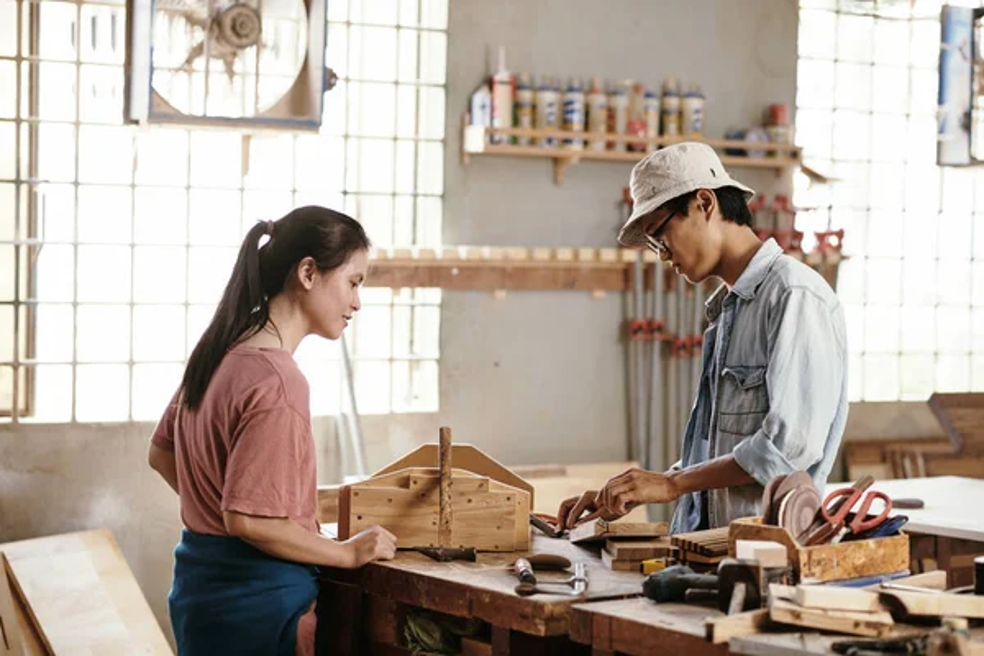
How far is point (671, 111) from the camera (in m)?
6.527
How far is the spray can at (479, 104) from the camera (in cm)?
612.1
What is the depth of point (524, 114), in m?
6.148
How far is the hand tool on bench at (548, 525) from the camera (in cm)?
337.3
